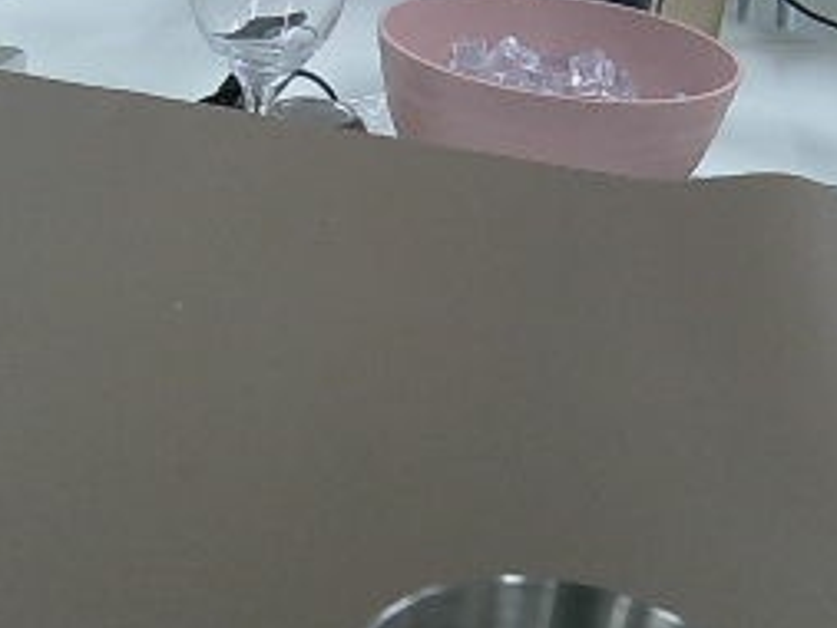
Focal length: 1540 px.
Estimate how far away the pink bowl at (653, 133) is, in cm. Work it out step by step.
True size ≈ 17.5 cm
Edges: (382, 50), (724, 107)
Size in pixels = √((724 - 382)² + (107 - 50)²) = 347 px
Distance from the camera = focal length · true size / size in pixels = 1540 · 17.5 / 347 = 77.7 cm
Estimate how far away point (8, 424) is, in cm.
41.4
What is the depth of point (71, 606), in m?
0.35
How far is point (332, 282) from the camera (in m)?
0.52
